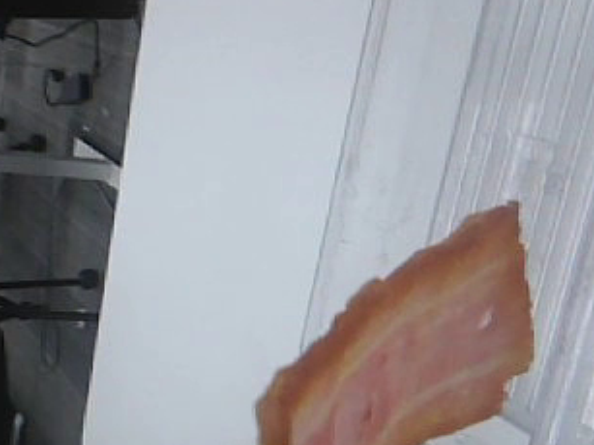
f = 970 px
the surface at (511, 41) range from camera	385 mm.
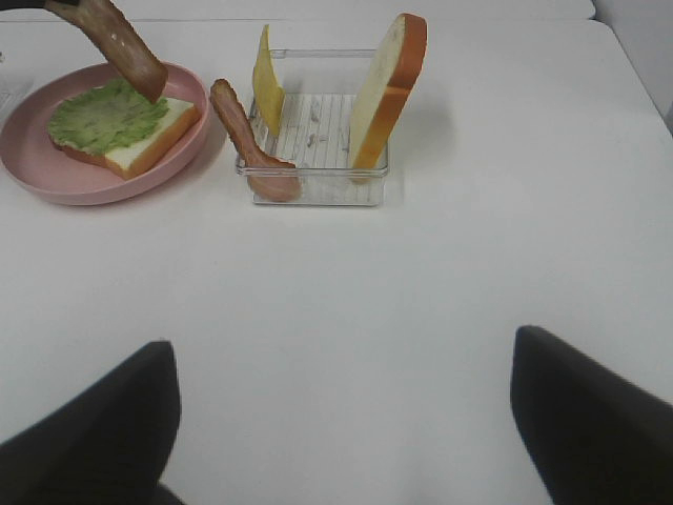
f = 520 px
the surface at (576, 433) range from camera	93 mm.
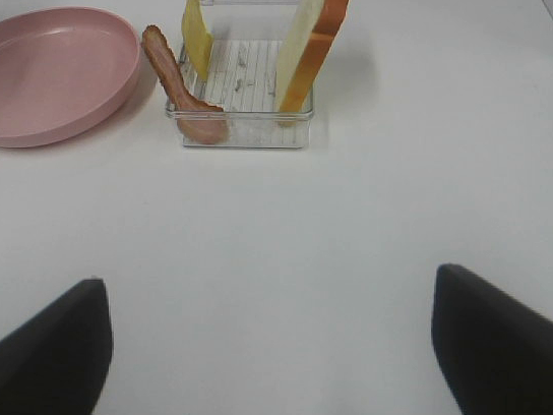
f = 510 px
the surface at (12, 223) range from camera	431 mm.
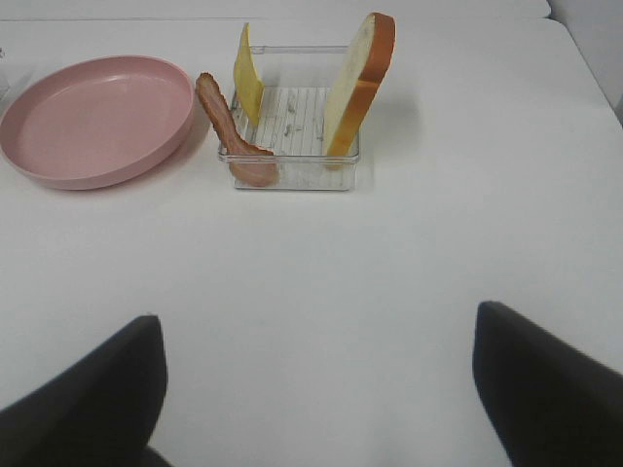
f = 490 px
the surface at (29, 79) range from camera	619 mm.
